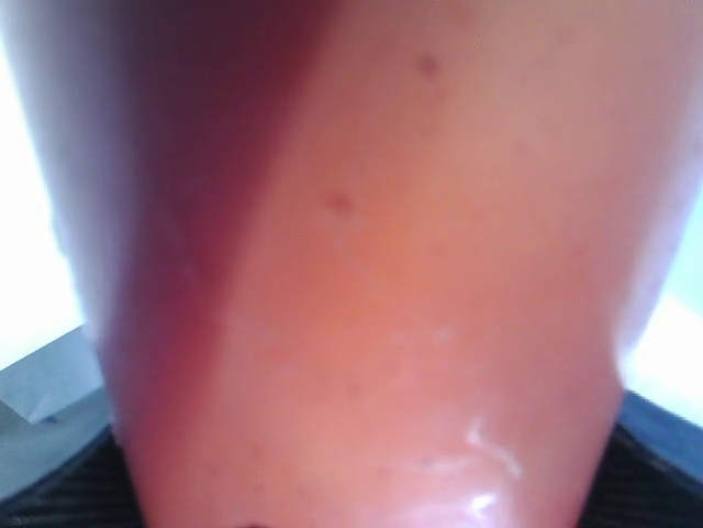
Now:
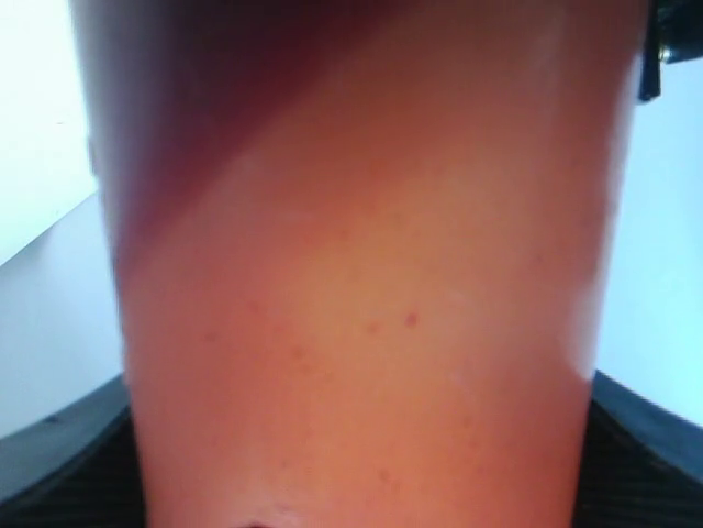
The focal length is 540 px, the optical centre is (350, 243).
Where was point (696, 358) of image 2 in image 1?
out of view
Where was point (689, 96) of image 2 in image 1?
out of view
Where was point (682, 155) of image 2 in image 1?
out of view
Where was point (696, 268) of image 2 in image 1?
out of view
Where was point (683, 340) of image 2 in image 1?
out of view
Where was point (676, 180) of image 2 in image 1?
out of view
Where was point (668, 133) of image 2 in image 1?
out of view
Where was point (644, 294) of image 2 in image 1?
out of view
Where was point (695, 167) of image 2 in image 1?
out of view
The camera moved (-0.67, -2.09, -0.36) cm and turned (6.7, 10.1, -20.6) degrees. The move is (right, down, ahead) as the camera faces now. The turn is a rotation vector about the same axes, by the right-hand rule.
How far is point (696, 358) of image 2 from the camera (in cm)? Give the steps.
Match in image 1: out of view, so can't triangulate
Depth by eye ≈ 44.1 cm
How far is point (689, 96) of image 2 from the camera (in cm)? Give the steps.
Match in image 1: out of view, so can't triangulate
Depth by eye ≈ 43.8 cm
